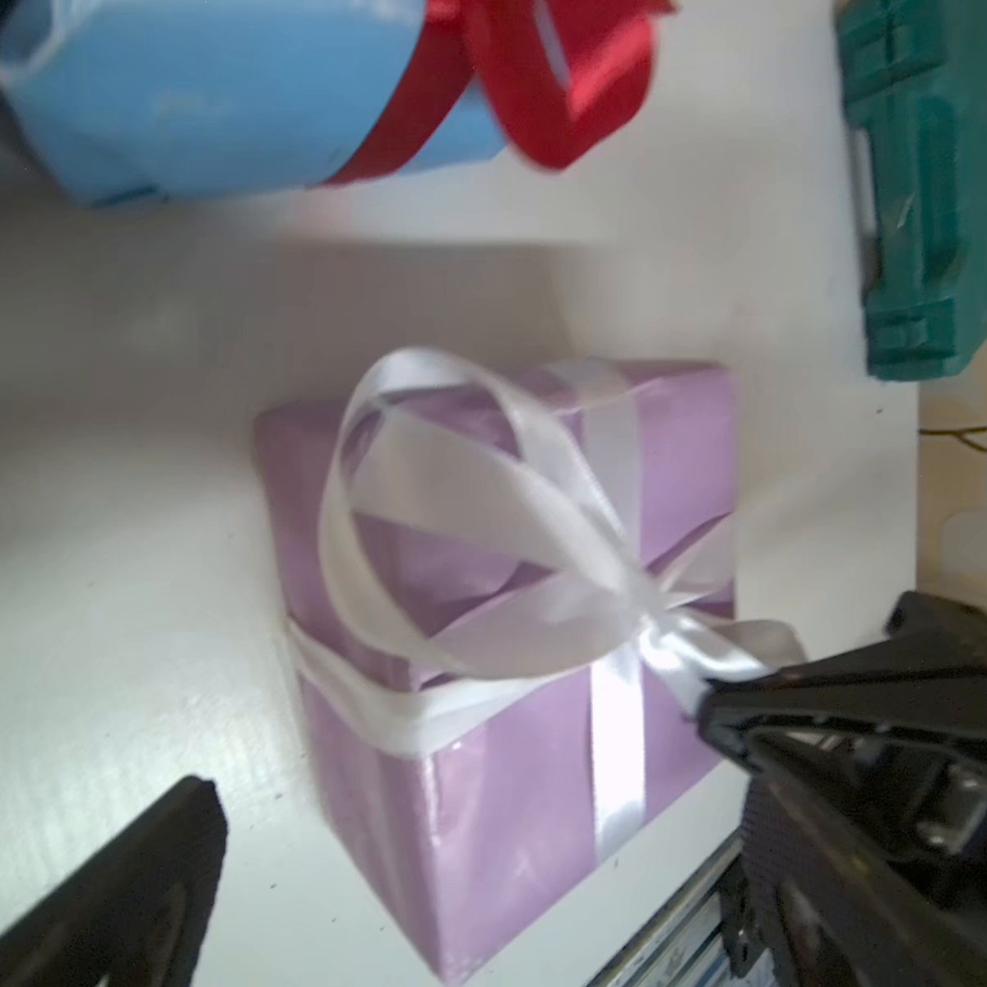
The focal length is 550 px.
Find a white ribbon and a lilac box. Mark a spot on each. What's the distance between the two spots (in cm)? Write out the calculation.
White ribbon: at (544, 505), depth ~ 12.6 cm
Lilac box: at (466, 831), depth ~ 13.0 cm
Gap in the image plane ~ 7.4 cm
Depth gap = 13.0 - 12.6 = 0.4 cm
Total distance = sqrt(gap in the image plane**2 + depth gap**2) = sqrt(7.4**2 + 0.4**2) = 7.4 cm
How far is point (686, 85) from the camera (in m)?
0.27
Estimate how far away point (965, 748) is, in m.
0.16
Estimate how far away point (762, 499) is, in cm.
34.5
